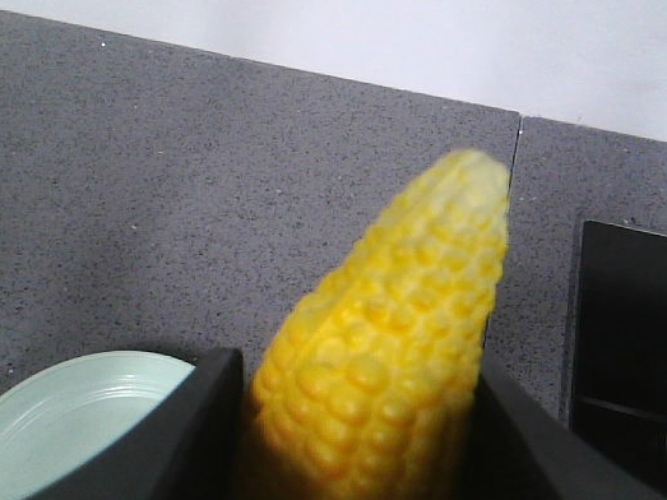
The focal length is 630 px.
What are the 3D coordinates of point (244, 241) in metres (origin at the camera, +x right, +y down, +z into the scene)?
(-0.069, -0.006, 0.491)

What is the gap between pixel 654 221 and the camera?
19.62 inches

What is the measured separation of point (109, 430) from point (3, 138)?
0.966 ft

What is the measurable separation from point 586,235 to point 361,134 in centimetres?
20.3

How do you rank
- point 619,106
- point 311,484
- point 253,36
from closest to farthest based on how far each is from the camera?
1. point 311,484
2. point 619,106
3. point 253,36

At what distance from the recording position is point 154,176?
52.8 centimetres

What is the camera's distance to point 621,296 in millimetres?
459

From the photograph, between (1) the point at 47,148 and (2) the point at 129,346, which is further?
(1) the point at 47,148

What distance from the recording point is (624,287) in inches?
18.21

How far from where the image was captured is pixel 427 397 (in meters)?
0.097

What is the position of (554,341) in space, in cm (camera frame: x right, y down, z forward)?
(15.5, 6.4, 44.3)

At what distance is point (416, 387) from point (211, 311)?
0.373m

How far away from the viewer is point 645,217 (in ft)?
1.640

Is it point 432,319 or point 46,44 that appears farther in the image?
point 46,44

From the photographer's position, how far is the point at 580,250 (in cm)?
48.3

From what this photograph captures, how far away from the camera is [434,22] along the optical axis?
0.511 meters

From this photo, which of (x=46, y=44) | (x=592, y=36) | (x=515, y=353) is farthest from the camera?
(x=46, y=44)

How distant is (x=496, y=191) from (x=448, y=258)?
0.017m

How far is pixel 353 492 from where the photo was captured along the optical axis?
9.5 cm

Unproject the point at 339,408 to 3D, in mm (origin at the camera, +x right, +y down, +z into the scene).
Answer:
(1, 24, 95)

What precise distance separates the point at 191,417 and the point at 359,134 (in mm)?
478

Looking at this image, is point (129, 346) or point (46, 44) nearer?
point (129, 346)

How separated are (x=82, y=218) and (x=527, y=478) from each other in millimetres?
484
